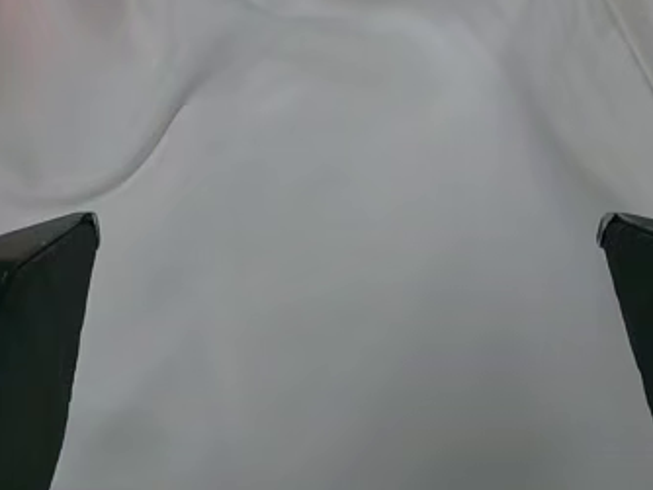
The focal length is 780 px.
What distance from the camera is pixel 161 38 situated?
241 millimetres

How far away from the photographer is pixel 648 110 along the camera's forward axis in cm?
21.0

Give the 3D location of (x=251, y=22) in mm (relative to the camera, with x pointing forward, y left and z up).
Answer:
(245, 24, 72)

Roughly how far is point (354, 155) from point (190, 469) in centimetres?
9.6

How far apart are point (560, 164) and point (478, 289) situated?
4.7cm

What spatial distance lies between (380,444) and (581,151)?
99 mm

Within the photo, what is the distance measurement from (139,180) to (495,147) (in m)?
0.099

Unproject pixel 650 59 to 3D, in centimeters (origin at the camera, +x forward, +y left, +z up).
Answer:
(21.5, -8.9, 5.2)

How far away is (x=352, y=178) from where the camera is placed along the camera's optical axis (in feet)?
0.693

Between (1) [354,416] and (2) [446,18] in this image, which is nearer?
(1) [354,416]

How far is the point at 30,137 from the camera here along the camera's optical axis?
8.60 inches

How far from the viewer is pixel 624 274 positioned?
0.104 metres

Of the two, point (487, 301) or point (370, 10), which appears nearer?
point (487, 301)

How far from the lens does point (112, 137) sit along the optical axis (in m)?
0.220

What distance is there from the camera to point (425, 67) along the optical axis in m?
0.233

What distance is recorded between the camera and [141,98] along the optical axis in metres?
0.228

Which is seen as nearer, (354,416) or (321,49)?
(354,416)

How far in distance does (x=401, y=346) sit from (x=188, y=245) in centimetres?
6.1

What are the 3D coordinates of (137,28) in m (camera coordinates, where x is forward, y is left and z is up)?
(0.243, 0.061, 0.070)

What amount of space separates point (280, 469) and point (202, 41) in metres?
0.137

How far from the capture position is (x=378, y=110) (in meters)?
0.225
